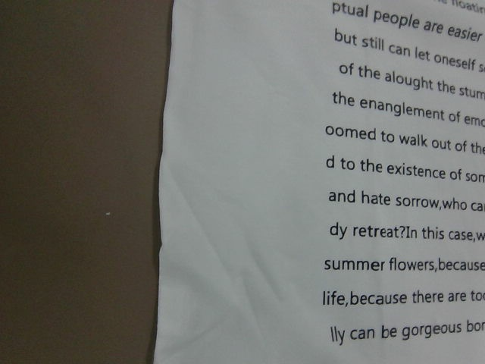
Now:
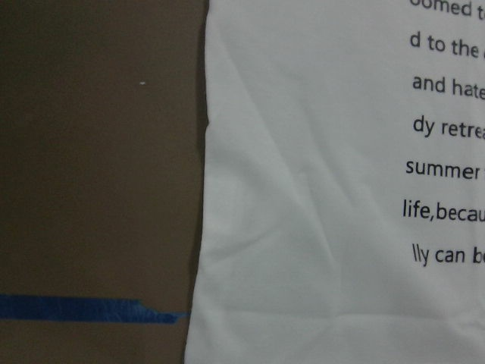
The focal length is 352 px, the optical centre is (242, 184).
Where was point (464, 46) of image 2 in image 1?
[370, 164]
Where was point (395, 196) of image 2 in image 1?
[316, 289]
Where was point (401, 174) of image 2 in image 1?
[320, 271]
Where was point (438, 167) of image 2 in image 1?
[351, 262]
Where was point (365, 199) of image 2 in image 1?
[291, 294]
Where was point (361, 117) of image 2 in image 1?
[286, 228]
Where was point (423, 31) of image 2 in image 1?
[336, 155]
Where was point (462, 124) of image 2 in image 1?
[370, 227]
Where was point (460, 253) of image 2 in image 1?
[370, 331]
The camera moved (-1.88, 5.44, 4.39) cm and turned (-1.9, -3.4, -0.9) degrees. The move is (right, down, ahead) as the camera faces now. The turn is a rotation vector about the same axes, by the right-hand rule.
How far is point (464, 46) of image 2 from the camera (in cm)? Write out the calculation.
In image 1: (370, 164)
Lens distortion: small
With the camera's turn undone = (370, 164) rotated by (1.9, 3.4, 0.9) degrees = (395, 154)
Shift in y = 154 - 46 = 108 px
Pixels from centre = 154 - 184 = -30 px
Depth = (focal length * move down - pixels from centre * move ahead) / shift = (352 * 5.44 - (-30) * 4.39) / 108 = (1914.88 - (-131.7)) / 108 = 2046.58 / 108 = 18.9 cm
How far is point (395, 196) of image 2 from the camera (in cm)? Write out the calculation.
In image 1: (316, 289)
Lens distortion: small
With the camera's turn undone = (316, 289) rotated by (1.9, 3.4, 0.9) degrees = (336, 279)
Shift in y = 279 - 196 = 83 px
Pixels from centre = 279 - 184 = 95 px
Depth = (focal length * move down - pixels from centre * move ahead) / shift = (352 * 5.44 - 95 * 4.39) / 83 = (1914.88 - 417.05) / 83 = 1497.83 / 83 = 18.0 cm
